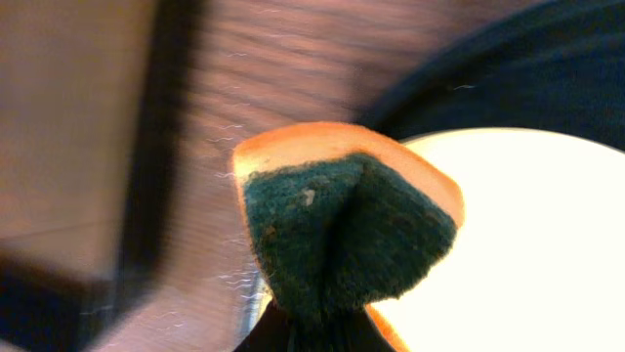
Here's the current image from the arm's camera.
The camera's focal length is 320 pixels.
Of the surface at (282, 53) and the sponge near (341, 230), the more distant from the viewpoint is the surface at (282, 53).
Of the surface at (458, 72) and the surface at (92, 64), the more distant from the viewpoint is the surface at (92, 64).
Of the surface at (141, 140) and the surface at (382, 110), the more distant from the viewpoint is the surface at (141, 140).
